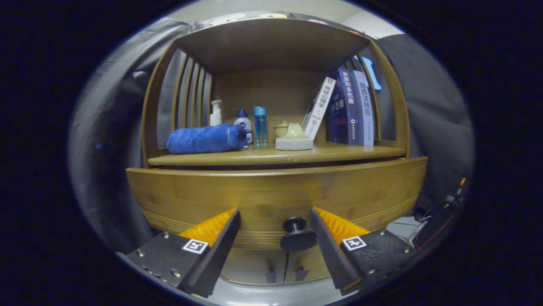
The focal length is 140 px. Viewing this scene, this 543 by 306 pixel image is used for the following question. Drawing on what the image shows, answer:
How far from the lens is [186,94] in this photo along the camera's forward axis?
0.30 meters

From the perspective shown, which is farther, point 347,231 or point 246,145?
point 246,145

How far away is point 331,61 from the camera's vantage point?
1.242 feet

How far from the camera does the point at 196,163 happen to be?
7.37 inches

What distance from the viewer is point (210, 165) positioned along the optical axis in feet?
0.62

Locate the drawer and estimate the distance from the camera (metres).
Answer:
(271,197), 0.148 metres

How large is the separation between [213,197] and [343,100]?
40.3 centimetres

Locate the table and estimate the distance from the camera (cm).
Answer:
[339,152], 20.3 cm

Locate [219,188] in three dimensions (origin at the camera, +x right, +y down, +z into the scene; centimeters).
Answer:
(-6.2, 3.9, 14.6)

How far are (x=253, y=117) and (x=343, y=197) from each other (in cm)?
45.7

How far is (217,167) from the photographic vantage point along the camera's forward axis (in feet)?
0.62

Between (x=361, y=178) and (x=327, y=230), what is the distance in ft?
0.32

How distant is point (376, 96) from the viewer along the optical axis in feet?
0.89

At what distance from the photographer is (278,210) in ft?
0.49

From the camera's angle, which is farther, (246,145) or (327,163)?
(246,145)

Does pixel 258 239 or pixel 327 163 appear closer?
pixel 258 239

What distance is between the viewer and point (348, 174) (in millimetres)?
148

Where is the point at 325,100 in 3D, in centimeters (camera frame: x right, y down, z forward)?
(14.6, -19.1, 35.1)

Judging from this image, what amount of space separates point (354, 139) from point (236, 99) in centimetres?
45.7
